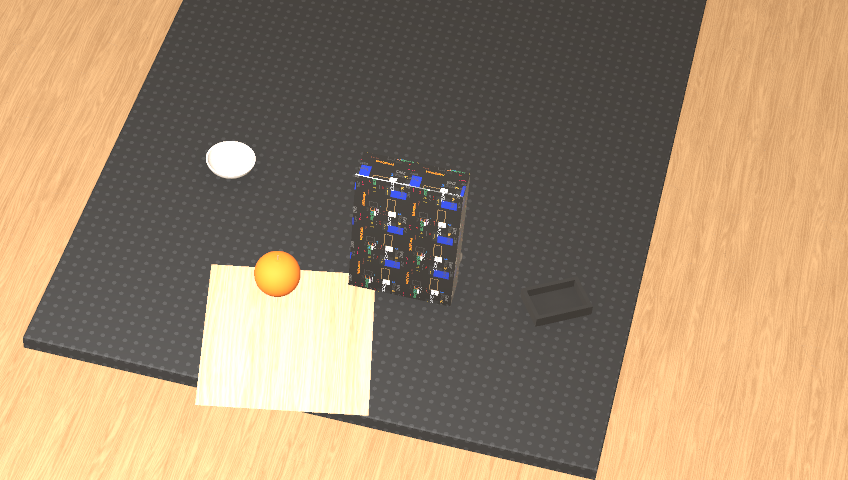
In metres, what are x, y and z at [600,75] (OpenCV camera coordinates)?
(0.336, -0.313, 4.343)

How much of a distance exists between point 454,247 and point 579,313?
268mm

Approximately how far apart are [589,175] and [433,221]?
19.12 inches

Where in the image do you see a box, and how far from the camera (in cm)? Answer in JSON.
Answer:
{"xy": [407, 228], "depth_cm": 380.4}

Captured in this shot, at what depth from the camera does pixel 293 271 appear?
387.2 centimetres

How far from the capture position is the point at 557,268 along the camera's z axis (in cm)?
400.1

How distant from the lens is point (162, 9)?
5412 mm

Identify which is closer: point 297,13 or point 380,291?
point 380,291

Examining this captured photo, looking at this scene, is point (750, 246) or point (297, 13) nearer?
point (297, 13)

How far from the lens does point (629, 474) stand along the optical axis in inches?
180.21

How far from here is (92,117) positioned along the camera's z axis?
202.84 inches

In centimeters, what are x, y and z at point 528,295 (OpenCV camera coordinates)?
(18.0, 9.6, 392.7)

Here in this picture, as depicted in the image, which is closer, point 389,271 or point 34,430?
point 389,271

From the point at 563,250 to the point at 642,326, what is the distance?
0.859 m

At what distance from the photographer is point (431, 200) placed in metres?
3.743

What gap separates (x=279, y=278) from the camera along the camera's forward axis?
3.860 m

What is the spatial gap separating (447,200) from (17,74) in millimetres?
1809

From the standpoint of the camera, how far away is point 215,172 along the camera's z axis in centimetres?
406.7
